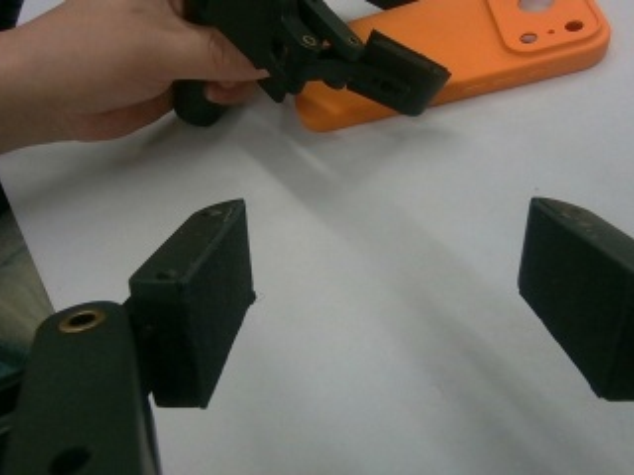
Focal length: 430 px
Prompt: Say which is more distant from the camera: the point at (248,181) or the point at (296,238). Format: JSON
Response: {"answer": "point at (248,181)"}

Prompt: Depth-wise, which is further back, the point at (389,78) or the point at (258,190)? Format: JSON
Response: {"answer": "point at (258,190)"}

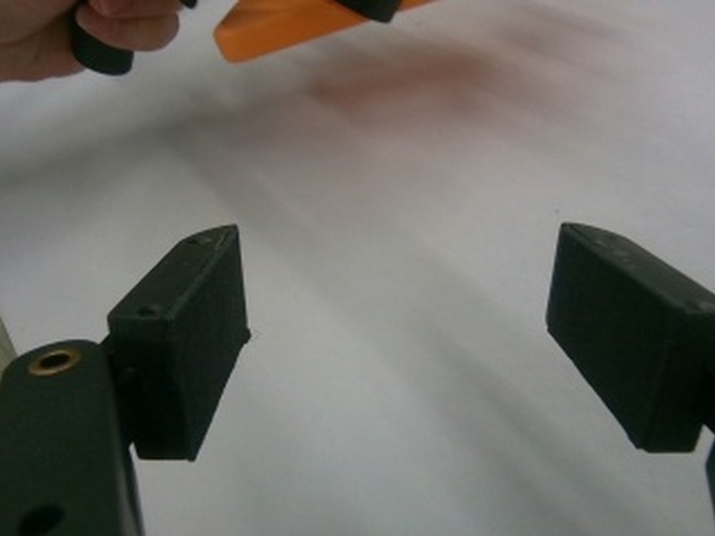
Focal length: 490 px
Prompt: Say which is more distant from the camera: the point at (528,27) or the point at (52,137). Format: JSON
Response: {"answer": "point at (52,137)"}

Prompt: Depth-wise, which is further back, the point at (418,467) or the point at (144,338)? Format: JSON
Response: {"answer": "point at (418,467)"}

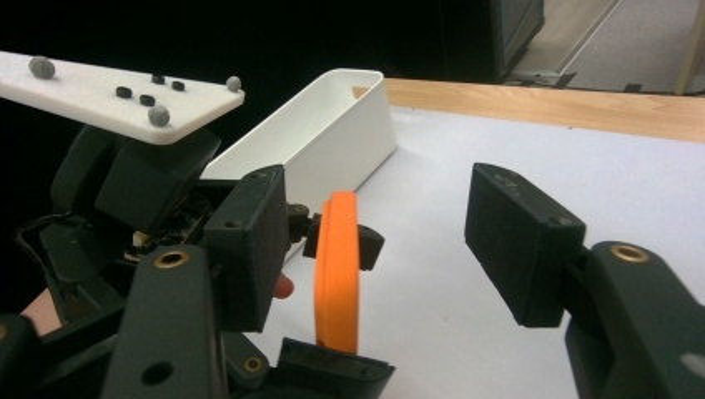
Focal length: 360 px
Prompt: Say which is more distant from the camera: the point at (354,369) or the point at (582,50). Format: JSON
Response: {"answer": "point at (582,50)"}

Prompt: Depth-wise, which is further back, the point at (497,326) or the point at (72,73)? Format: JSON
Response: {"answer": "point at (497,326)"}

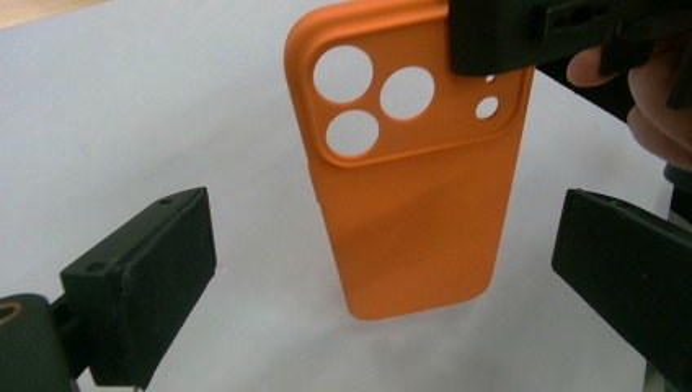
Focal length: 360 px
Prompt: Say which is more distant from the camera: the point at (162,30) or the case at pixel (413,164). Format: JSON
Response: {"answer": "point at (162,30)"}

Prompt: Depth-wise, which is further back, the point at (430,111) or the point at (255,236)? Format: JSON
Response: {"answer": "point at (255,236)"}

